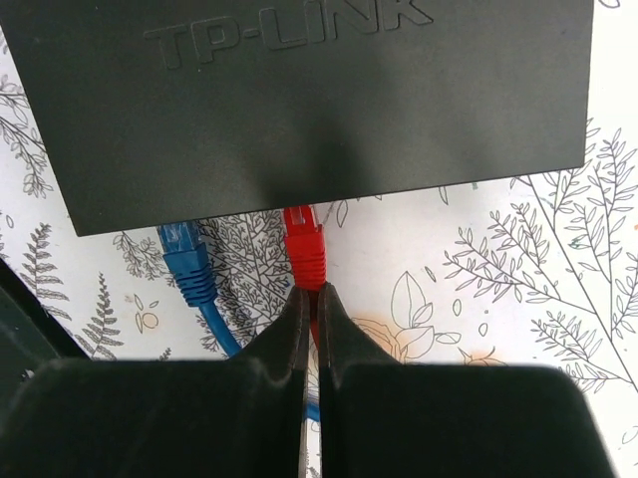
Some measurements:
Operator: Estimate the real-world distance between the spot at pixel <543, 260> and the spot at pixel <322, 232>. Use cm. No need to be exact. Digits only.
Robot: 9
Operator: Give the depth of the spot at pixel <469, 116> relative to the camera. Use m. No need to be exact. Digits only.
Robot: 0.11
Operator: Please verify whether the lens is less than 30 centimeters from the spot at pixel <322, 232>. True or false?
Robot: True
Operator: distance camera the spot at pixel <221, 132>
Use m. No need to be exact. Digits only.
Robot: 0.11
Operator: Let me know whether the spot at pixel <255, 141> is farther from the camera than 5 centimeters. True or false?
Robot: True
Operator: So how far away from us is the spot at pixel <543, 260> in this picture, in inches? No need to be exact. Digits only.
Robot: 6
